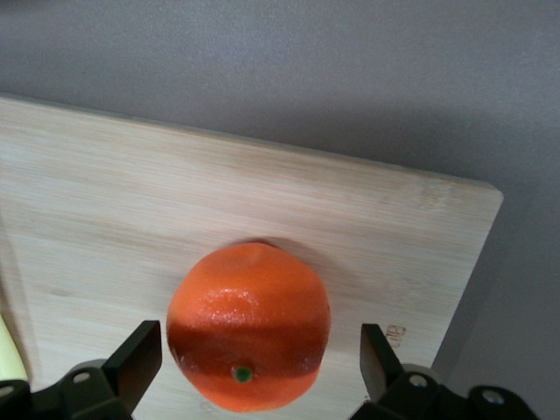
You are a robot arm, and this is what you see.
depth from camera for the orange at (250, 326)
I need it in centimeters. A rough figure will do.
13 centimeters
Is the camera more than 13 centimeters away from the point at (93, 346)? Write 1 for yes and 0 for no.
1
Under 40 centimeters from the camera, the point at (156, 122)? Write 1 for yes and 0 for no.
1
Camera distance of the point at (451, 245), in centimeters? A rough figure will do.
17 centimeters
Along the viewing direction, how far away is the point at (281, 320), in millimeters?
134 millimeters
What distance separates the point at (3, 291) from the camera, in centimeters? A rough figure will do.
20 centimeters
